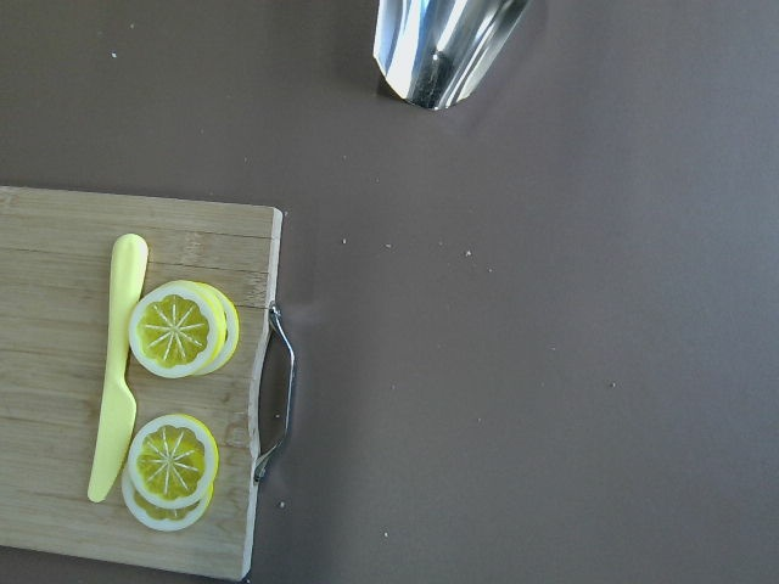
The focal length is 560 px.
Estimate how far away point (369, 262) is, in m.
0.367
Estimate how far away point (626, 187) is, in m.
0.353
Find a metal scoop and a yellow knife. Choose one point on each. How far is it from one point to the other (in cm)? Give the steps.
Metal scoop: at (444, 41), depth: about 34.4 cm
Yellow knife: at (117, 366), depth: about 35.7 cm
Difference in the image plane: about 28.8 cm
Depth difference = 35.7 - 34.4 = 1.3 cm
Straight-line distance = sqrt(difference in the image plane^2 + depth difference^2) = sqrt(28.8^2 + 1.3^2) = 28.8 cm
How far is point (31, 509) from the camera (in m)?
0.368
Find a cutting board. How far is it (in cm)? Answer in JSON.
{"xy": [73, 256], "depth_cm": 36.8}
